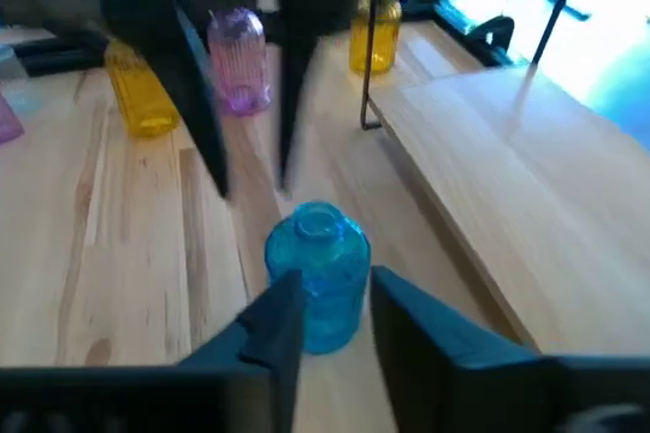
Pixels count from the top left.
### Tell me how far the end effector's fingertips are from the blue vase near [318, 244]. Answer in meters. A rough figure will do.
0.11 m.

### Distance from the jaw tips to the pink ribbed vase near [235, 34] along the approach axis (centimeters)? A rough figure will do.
35 cm.

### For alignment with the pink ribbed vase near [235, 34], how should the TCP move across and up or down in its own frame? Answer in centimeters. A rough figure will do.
Left 8 cm / up 9 cm.

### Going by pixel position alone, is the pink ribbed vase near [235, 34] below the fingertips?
No.

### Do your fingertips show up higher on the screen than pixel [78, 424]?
Yes.

